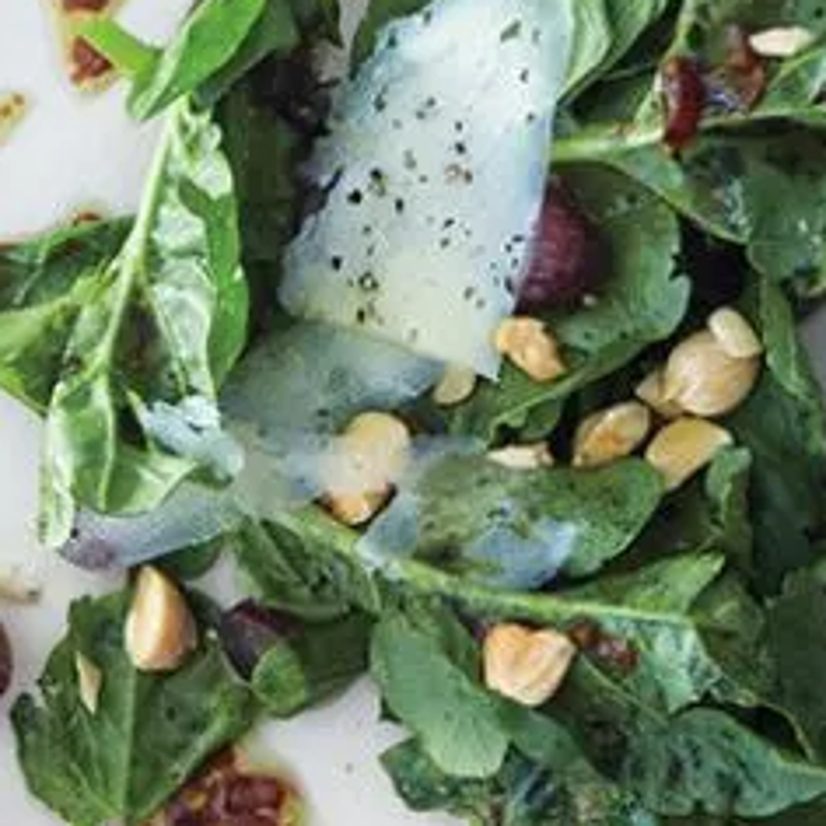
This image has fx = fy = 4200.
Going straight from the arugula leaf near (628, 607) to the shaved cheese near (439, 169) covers 3 inches.
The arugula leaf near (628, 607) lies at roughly 26 inches from the camera.
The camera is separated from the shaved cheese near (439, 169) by 27 inches.
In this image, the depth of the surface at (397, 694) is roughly 27 inches.
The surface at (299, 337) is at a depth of 27 inches.
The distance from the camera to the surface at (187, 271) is 26 inches.
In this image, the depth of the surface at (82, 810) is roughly 28 inches.
